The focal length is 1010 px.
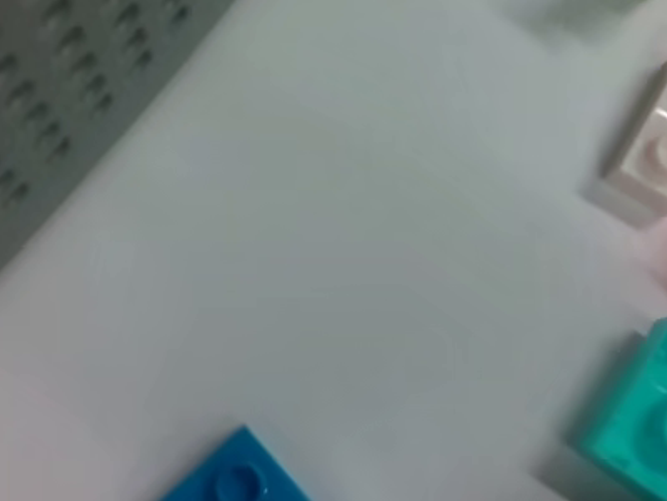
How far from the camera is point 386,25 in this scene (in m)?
0.217

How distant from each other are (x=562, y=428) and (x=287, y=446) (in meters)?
0.055

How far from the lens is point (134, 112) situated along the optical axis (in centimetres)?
19.3

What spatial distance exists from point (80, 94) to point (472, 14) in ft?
0.320

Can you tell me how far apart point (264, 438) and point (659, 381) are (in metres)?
0.078

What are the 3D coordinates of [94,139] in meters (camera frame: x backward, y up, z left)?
(-0.178, 0.020, 0.042)

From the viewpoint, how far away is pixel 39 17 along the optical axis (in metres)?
0.126

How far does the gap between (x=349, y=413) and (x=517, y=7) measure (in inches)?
3.71

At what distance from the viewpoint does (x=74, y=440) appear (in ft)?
0.649

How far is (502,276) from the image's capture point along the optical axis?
0.211 meters

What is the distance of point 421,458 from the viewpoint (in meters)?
0.204

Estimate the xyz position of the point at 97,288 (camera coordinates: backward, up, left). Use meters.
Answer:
(-0.203, -0.008, 0.047)

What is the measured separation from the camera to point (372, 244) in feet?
0.688

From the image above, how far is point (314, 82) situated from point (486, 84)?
3.7 cm

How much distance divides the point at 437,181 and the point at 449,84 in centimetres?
2.1

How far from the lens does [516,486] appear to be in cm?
20.5

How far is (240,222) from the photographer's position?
0.208 m

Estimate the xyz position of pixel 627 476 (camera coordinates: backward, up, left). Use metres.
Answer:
(-0.199, -0.043, -0.056)
